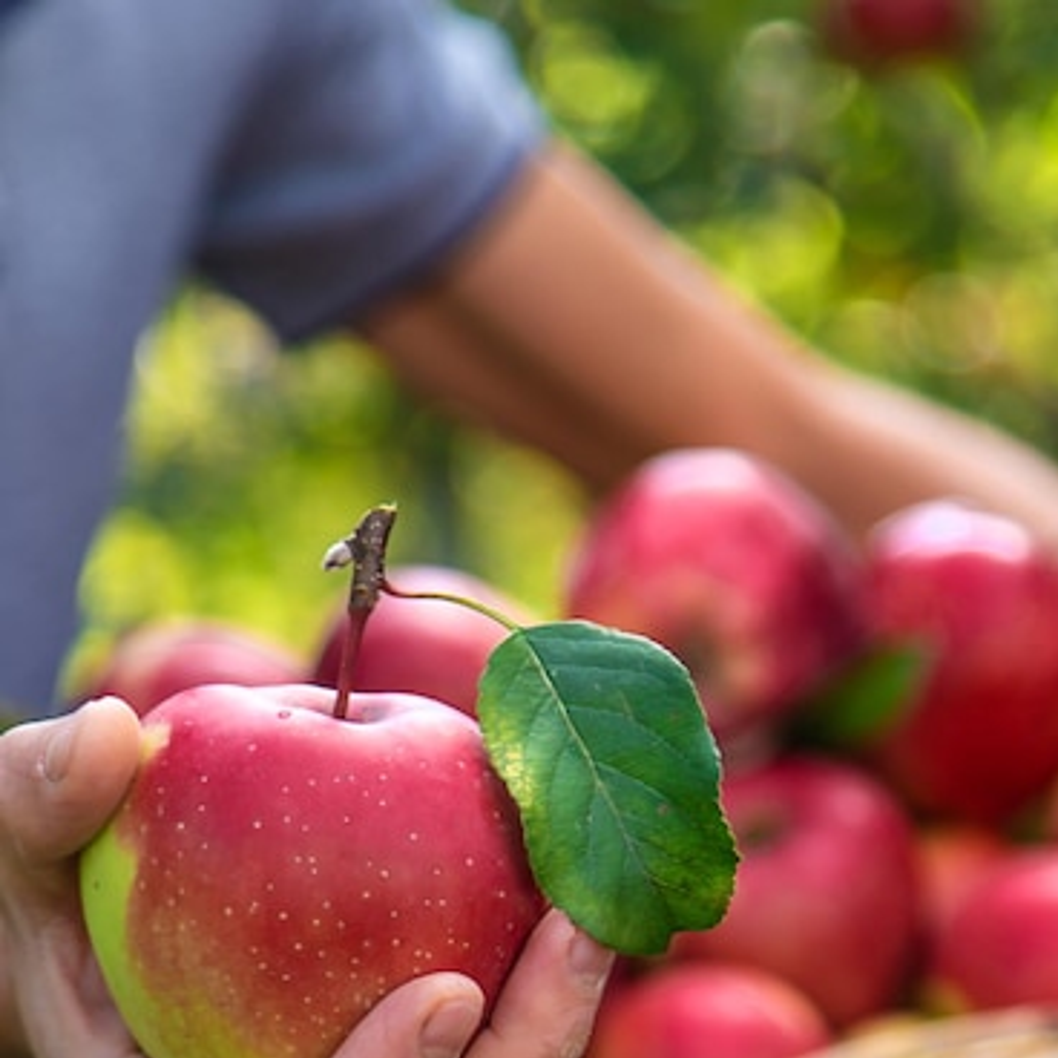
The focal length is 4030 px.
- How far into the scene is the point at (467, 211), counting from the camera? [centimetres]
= 108.3
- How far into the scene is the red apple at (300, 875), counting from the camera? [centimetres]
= 69.3
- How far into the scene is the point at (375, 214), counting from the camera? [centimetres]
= 106.8
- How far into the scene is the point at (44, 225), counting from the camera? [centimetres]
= 93.4
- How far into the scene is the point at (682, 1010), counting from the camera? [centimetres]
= 89.9
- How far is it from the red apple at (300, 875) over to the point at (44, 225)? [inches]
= 11.7
